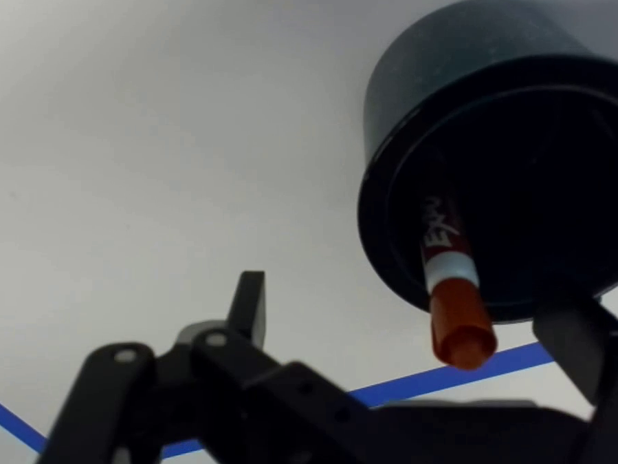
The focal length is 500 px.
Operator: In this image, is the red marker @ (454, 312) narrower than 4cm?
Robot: yes
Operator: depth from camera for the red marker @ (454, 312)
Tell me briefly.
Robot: It's roughly 15.0cm from the lens.
